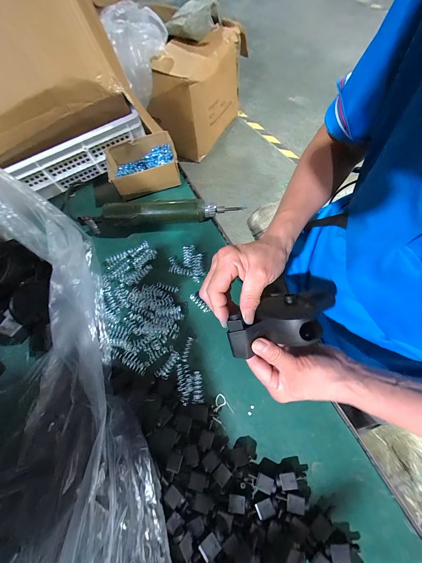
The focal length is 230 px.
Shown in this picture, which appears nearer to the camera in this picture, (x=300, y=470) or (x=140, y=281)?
(x=300, y=470)

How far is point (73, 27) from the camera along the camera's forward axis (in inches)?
22.35

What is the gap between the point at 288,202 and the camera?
30.7 centimetres

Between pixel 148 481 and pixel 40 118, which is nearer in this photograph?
pixel 148 481

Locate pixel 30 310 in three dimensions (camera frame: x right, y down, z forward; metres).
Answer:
(-0.271, 0.044, 0.351)

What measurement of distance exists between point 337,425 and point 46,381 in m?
0.390

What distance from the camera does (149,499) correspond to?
10.73 inches

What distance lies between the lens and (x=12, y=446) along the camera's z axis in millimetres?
302

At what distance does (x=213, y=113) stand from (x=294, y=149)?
48.2cm

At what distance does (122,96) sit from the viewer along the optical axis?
2.070 feet

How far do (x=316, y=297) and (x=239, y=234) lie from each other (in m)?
0.956

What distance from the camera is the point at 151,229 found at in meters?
0.434

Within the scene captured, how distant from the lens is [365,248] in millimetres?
268

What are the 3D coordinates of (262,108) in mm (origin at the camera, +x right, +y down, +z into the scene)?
(309, -1037, 1401)

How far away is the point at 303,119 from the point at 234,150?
391 millimetres

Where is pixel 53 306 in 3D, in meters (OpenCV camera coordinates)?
(-0.204, 0.033, 0.303)

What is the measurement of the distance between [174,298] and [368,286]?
0.894ft

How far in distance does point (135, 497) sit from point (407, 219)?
40.1 centimetres

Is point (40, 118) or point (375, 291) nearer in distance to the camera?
point (375, 291)

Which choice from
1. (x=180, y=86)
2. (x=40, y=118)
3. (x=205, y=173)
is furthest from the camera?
(x=205, y=173)

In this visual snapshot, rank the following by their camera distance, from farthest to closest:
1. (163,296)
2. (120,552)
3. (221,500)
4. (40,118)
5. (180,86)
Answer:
(180,86) → (40,118) → (163,296) → (221,500) → (120,552)

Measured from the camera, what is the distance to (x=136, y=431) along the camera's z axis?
0.303 m

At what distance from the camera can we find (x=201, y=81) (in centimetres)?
98.5
